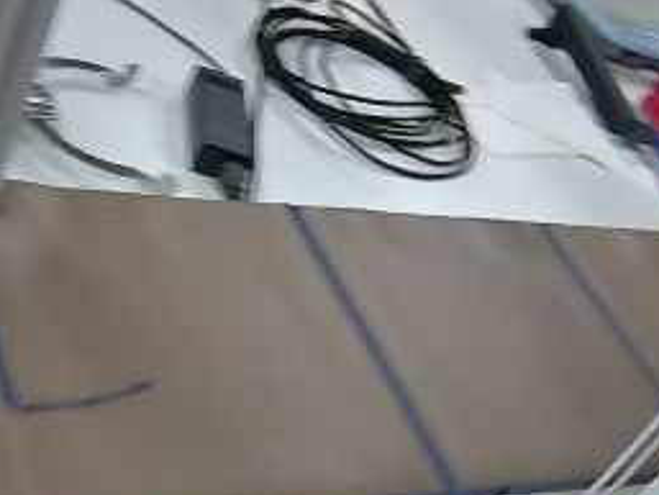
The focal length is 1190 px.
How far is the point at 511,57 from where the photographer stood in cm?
133.6

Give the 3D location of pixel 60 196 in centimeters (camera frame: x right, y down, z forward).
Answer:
(-16.0, -3.0, 70.1)

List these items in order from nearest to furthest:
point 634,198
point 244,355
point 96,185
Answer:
point 244,355 < point 96,185 < point 634,198

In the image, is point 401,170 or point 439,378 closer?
point 439,378

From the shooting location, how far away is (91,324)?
638mm

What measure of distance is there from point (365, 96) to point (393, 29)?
128mm

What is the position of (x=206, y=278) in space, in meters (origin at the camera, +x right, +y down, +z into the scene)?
(-0.074, 0.018, 0.708)

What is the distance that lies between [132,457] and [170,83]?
46.8 cm

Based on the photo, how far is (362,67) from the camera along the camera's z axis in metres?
1.151

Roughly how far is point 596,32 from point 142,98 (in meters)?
0.681

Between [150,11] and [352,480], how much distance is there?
1.830 ft

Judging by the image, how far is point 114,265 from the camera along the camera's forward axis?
26.78 inches

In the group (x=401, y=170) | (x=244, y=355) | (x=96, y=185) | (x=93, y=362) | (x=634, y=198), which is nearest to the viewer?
(x=93, y=362)

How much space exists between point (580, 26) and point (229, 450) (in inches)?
36.09

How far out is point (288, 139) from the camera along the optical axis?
1007 mm

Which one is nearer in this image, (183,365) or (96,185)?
(183,365)

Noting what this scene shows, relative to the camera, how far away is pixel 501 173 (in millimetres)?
1135

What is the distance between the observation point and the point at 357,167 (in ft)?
3.365

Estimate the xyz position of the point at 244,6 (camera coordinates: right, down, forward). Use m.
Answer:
(-0.081, -0.230, 1.145)

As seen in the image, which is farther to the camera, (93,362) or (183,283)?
(183,283)

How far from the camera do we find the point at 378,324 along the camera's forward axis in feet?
2.469

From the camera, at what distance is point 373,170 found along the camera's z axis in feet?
3.390

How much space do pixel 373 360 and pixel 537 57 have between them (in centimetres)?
73.4
